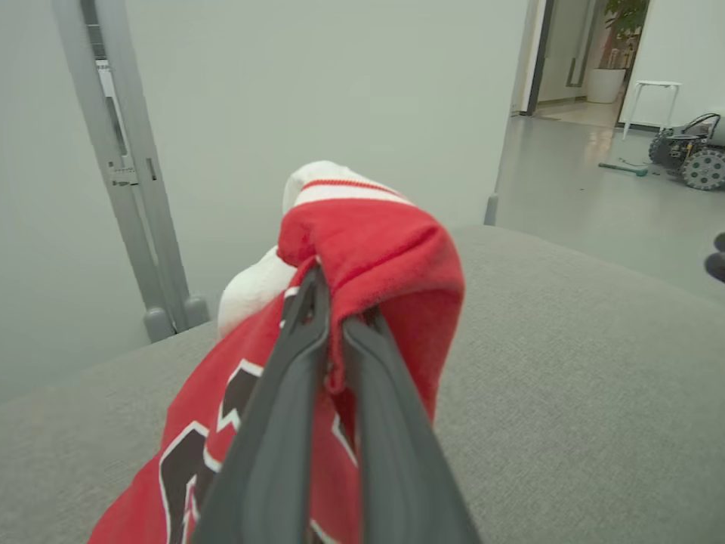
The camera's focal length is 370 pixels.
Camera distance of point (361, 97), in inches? 28.2 inches
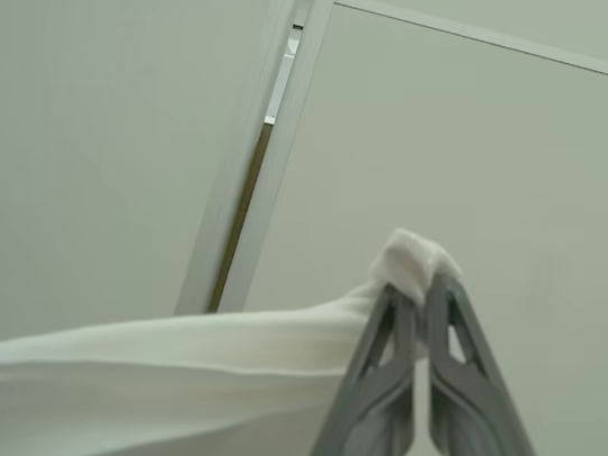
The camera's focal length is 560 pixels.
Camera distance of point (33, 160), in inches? 32.1 inches
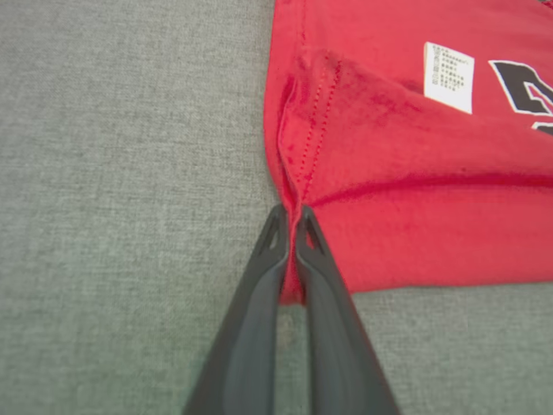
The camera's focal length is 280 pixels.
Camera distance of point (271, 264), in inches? 3.0 inches
